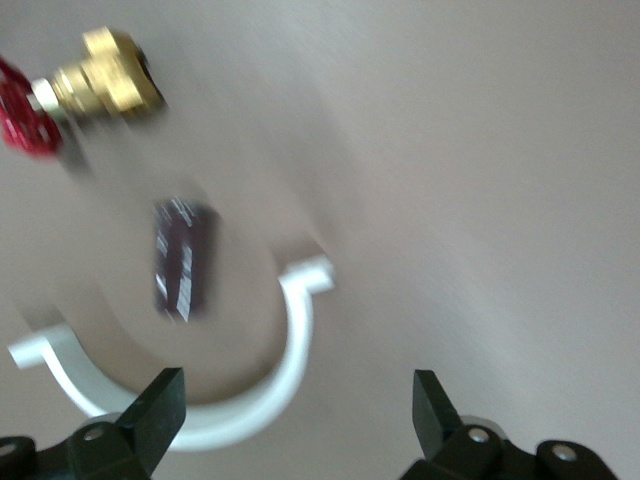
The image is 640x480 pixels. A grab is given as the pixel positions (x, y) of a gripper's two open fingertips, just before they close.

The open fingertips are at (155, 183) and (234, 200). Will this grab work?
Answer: No

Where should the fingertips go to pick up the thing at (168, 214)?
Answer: [[151, 251], [227, 259]]

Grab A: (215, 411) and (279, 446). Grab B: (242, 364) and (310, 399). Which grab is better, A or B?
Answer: B

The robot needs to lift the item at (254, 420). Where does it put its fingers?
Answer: [[265, 355], [309, 381]]

